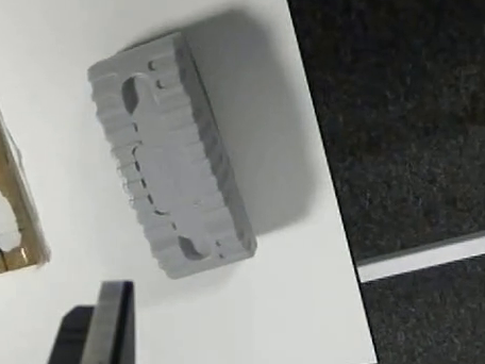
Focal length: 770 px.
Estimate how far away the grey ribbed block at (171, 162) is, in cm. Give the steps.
Real size ≈ 12.8 cm
Edge pixels: (131, 48), (210, 269)
Apparent size = sqrt((210 - 131)^2 + (269 - 48)^2) = 235 px
Depth = focal length * real size / apparent size = 770 * 12.8 / 235 = 41.9 cm
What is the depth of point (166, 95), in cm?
39.7
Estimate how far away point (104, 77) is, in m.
0.406
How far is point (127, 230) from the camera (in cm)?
48.4
